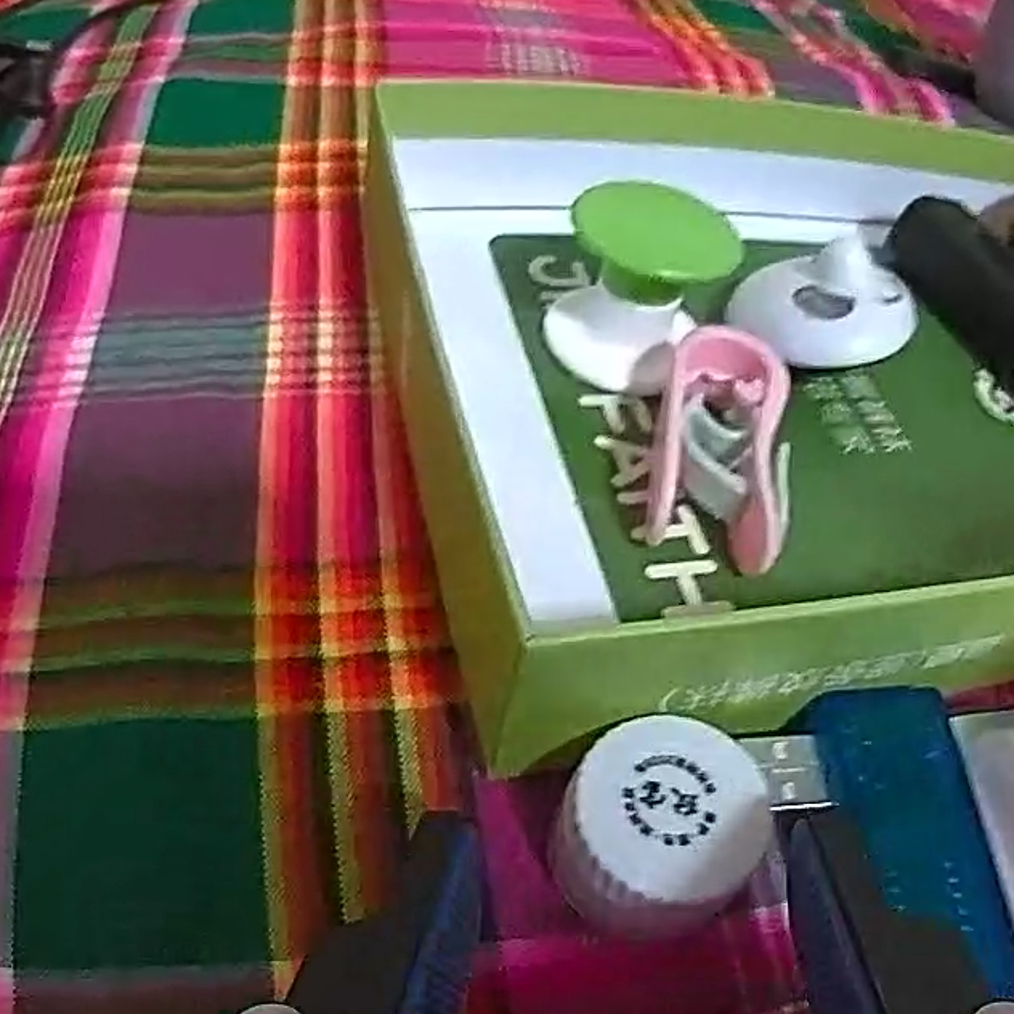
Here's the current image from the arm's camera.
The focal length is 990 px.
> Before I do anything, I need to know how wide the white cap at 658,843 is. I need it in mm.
25 mm
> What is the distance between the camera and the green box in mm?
208 mm
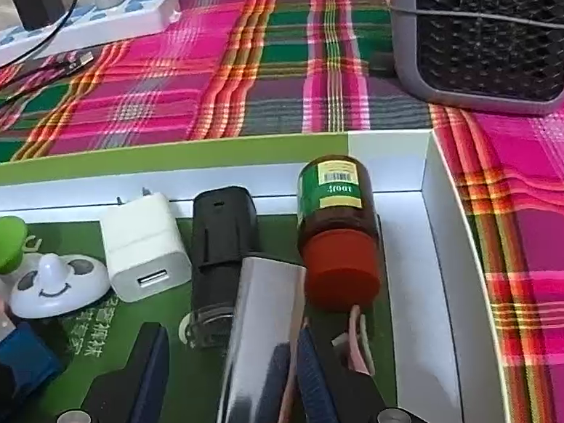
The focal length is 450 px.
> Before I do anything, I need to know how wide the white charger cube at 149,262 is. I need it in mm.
31 mm
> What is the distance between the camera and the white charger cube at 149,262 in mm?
168 mm
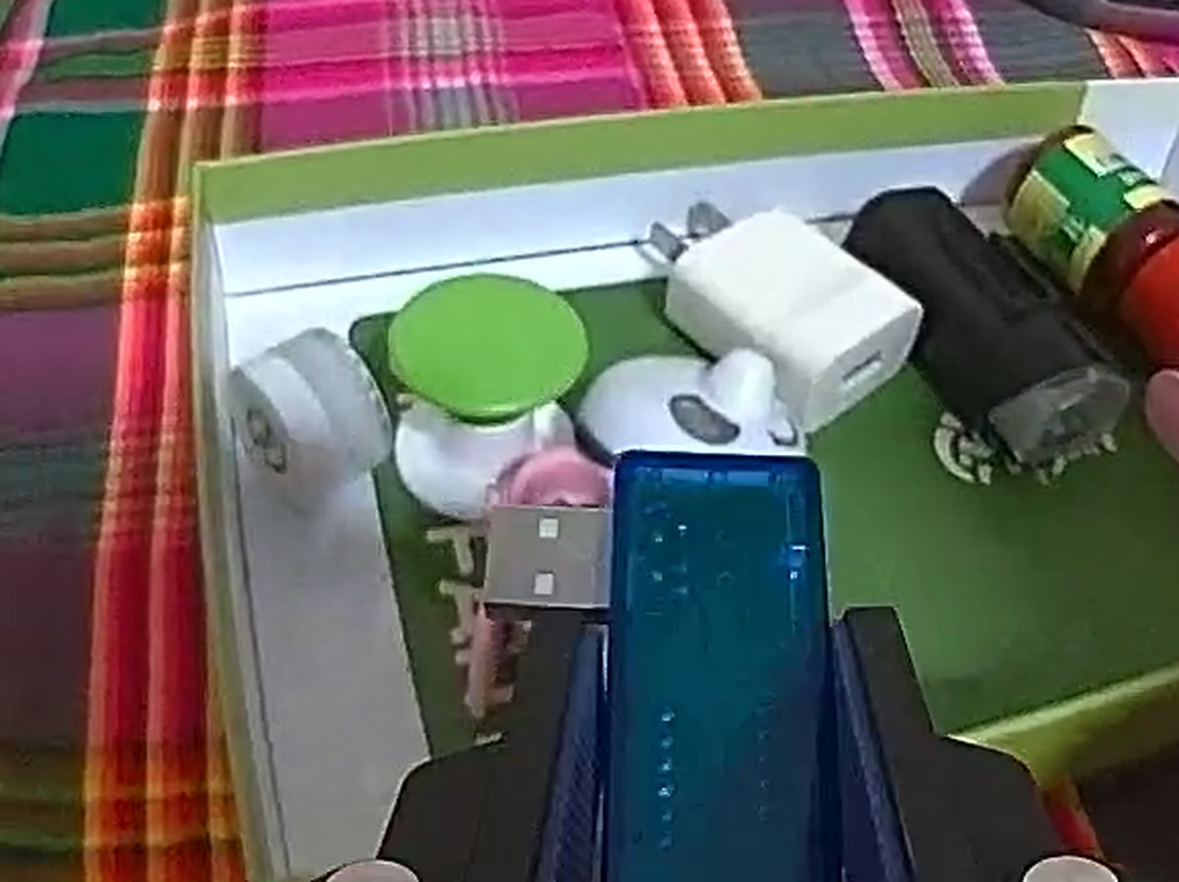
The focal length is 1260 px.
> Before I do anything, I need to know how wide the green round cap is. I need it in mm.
33 mm
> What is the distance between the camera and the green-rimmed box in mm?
216 mm
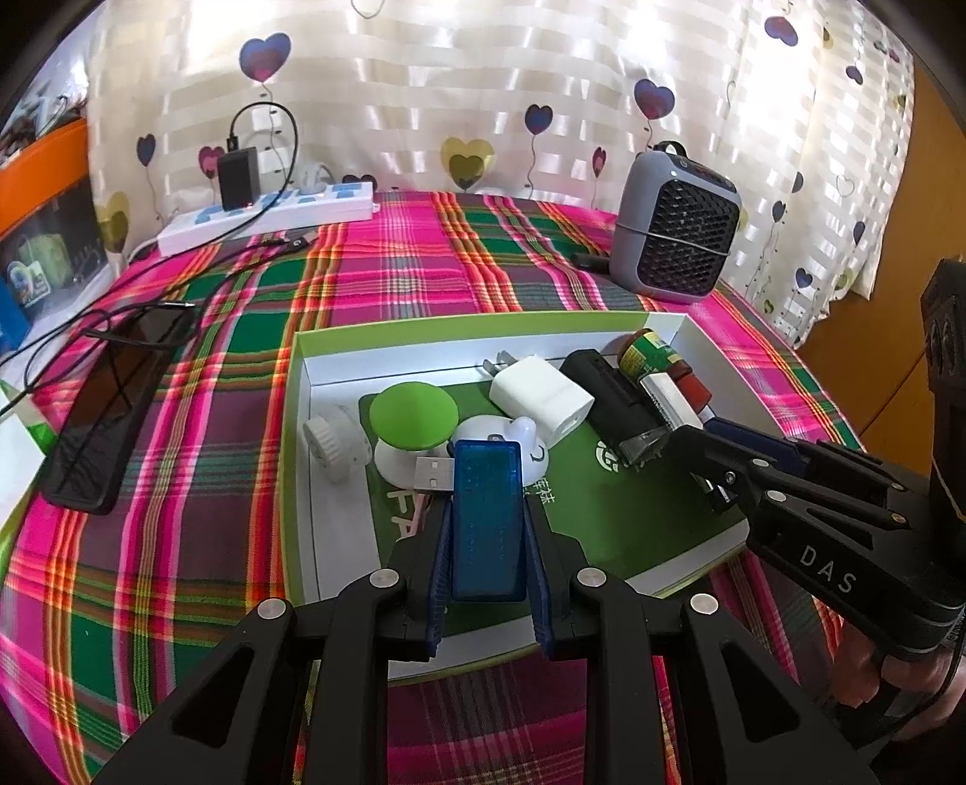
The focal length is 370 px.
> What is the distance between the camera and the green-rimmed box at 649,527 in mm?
150 mm
